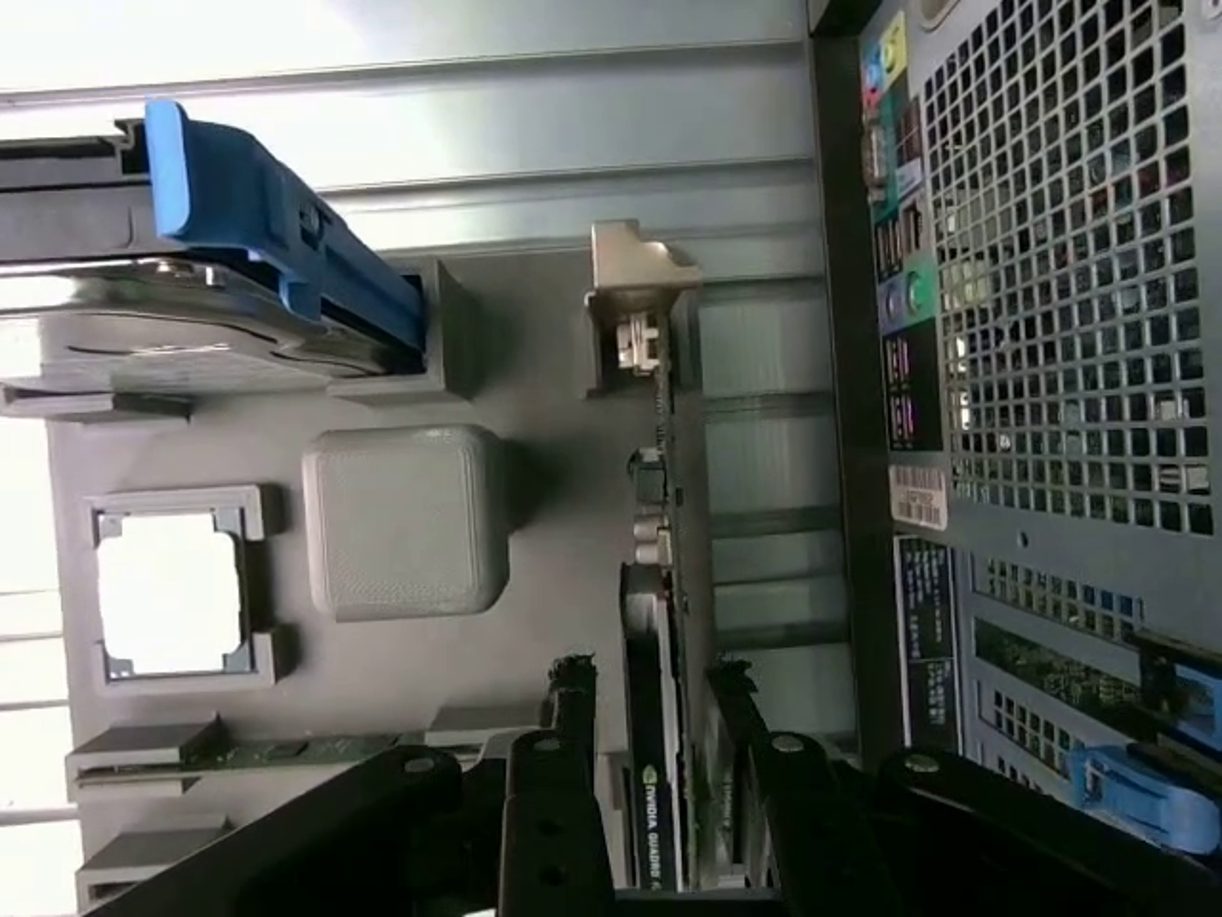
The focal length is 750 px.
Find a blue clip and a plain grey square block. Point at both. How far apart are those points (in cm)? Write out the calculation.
Blue clip: pixel (289, 213), depth ≈ 11.2 cm
Plain grey square block: pixel (405, 522), depth ≈ 10.9 cm
Offset in the image plane ≈ 5.0 cm
Depth offset = 11.2 − 10.9 = 0.3 cm
Distance = √(offset in the image plane² + depth offset²) = √(5.0² + 0.3²) = 5.0 cm
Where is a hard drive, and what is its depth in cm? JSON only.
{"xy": [172, 325], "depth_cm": 12.4}
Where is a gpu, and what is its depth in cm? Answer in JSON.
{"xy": [663, 495], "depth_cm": 17.8}
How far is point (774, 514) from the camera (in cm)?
25.7
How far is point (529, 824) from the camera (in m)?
0.084
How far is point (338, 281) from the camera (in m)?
0.141
